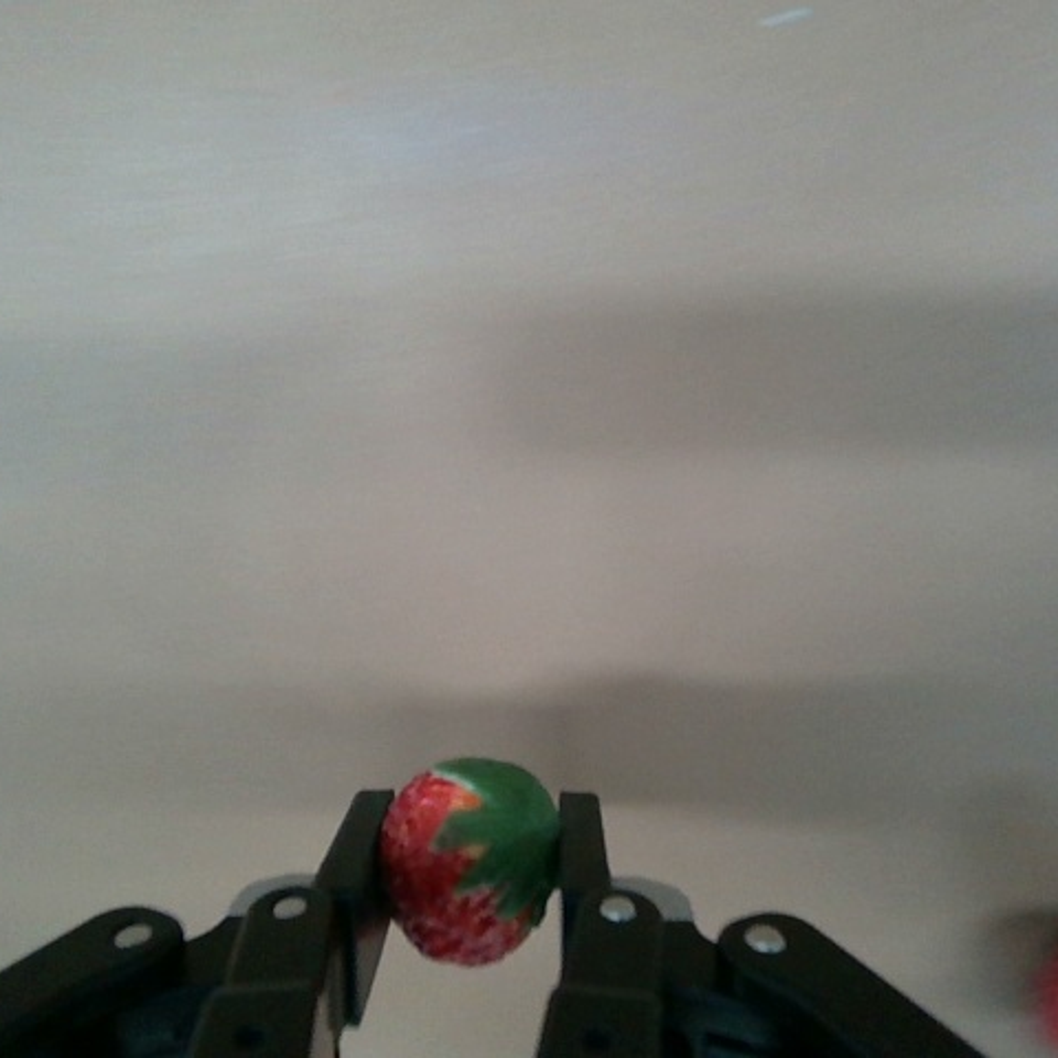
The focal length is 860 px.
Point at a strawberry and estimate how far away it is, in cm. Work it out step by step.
Pixel: (470, 832)
Opposite edges: (457, 961), (477, 759)
Span in pixels = √((477 − 457)² + (961 − 759)²) = 203 px
Physical span ≈ 3.1 cm
Depth = focal length × physical span / span in pixels = 860 × 3.1 / 203 = 13.1 cm
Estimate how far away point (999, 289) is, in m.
0.16
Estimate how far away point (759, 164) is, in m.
0.16
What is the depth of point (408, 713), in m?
0.20
